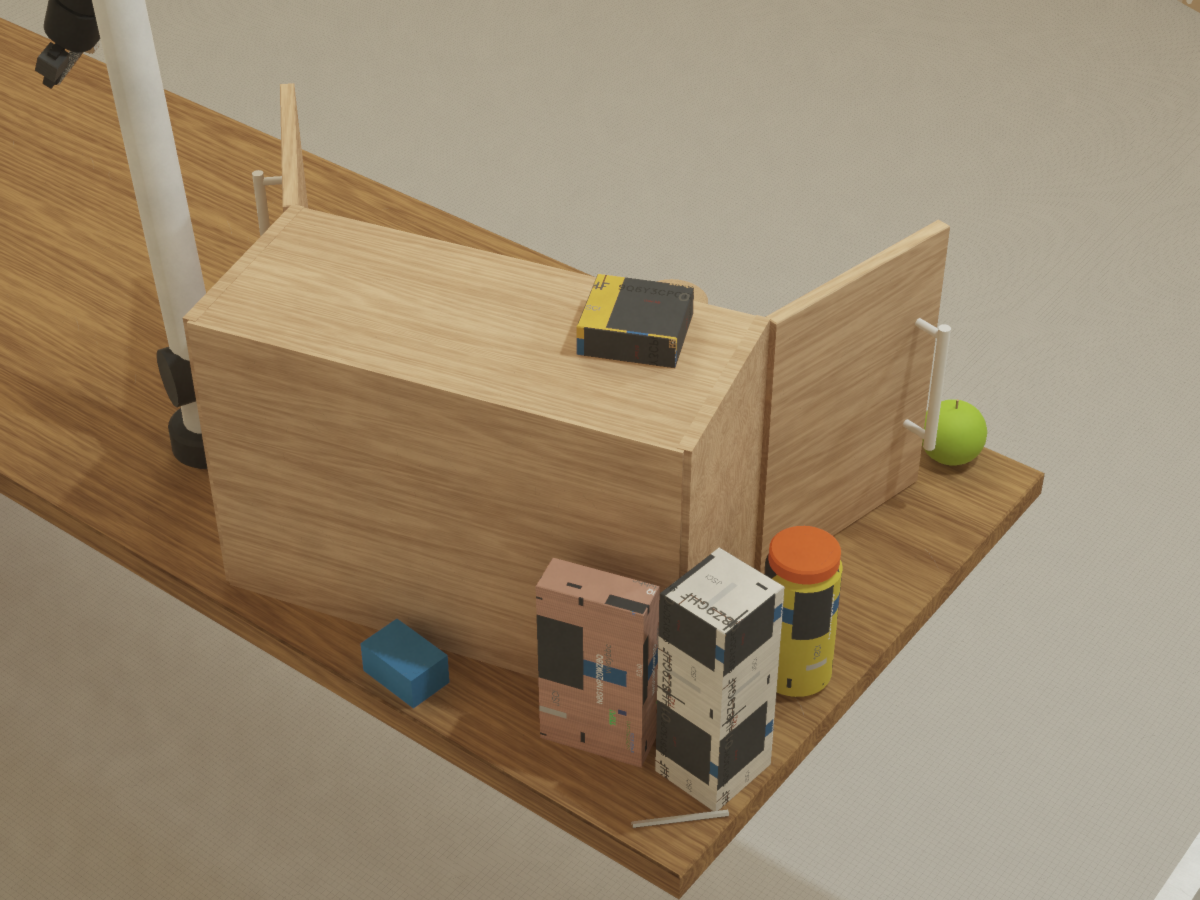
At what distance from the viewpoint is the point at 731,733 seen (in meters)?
1.615

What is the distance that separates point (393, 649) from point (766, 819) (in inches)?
42.99

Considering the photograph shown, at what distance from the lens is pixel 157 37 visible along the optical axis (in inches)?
171.54

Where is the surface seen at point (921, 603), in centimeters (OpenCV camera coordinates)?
(29.1, 13.9, 184.7)

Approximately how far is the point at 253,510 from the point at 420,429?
0.744ft

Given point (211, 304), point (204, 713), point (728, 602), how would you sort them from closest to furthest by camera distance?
point (728, 602), point (211, 304), point (204, 713)

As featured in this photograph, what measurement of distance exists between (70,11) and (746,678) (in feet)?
2.967

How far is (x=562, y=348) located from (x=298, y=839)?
4.142 feet

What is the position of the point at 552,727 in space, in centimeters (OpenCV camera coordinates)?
(-4.0, 23.3, 170.9)

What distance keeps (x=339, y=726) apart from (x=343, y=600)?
3.516 feet

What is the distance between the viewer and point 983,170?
155.37 inches

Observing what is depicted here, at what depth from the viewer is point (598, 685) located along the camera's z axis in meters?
1.654

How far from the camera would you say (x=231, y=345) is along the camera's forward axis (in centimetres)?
167.1

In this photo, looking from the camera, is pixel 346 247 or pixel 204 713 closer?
pixel 346 247

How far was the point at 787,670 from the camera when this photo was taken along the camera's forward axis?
68.23 inches

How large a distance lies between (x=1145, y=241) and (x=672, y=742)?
239.1 centimetres

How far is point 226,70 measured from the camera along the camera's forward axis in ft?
13.940

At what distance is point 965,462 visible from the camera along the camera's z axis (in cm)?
197.5

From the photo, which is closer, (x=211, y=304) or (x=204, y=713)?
(x=211, y=304)

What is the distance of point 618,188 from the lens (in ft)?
12.798

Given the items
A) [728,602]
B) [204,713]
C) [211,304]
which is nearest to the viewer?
[728,602]

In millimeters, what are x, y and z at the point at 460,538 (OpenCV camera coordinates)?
(-117, 74, 1705)
